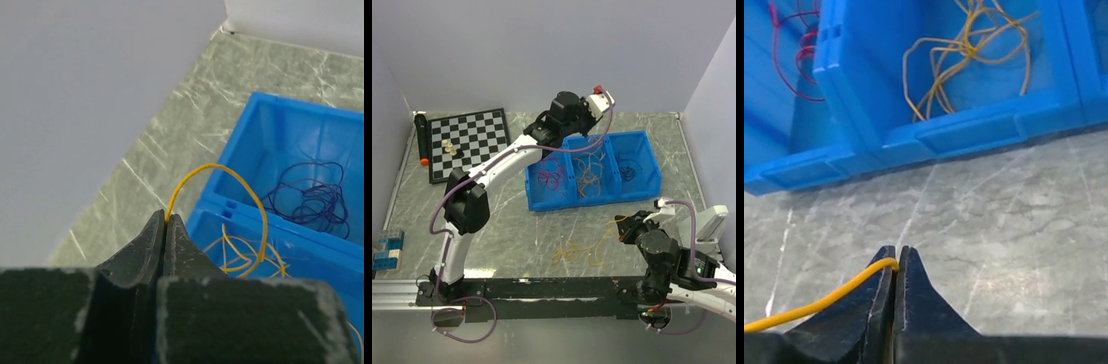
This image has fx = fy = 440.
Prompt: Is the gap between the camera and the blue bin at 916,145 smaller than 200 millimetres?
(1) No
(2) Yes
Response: 1

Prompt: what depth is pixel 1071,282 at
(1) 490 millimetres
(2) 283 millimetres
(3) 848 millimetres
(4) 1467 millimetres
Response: 2

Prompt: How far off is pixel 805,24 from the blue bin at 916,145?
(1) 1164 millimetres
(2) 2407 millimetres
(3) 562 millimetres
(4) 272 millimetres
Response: 4

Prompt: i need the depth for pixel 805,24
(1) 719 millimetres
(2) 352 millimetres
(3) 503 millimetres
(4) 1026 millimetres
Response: 3

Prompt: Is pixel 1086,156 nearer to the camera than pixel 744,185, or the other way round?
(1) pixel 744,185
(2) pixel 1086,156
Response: 2

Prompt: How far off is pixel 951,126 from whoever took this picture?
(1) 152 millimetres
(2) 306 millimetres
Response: 2

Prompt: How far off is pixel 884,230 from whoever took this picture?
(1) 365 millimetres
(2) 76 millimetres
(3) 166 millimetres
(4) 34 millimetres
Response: 1

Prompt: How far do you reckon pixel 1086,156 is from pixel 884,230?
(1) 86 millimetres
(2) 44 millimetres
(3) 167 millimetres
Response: 3

